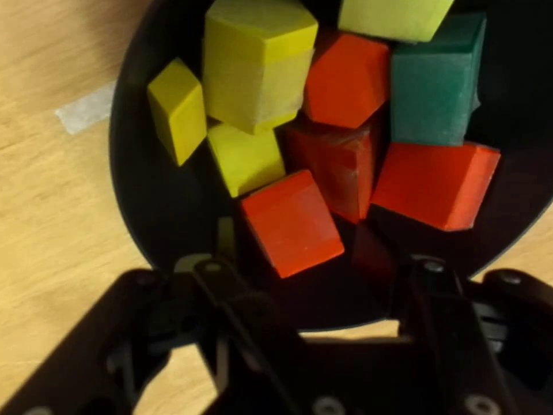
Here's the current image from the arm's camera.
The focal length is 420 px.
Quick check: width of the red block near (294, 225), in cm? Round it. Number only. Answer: 3
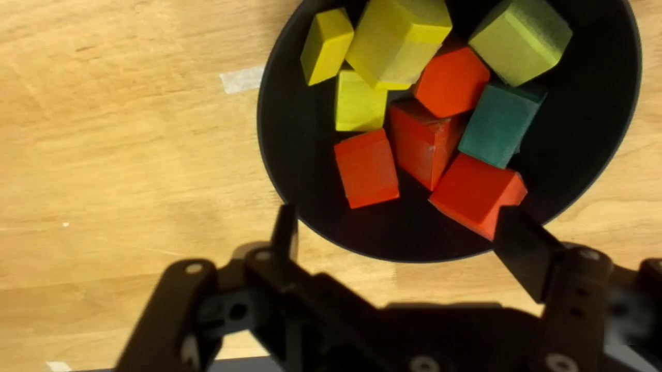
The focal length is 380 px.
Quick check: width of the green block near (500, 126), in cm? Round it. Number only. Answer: 3
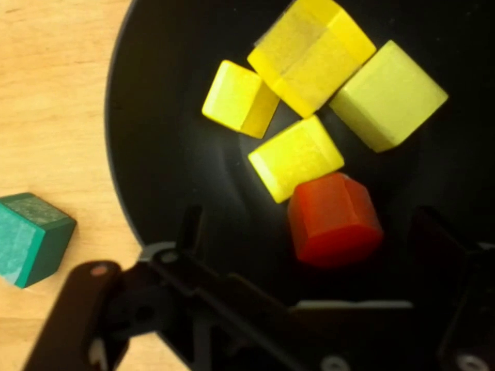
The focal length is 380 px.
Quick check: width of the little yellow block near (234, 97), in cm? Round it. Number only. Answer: 3
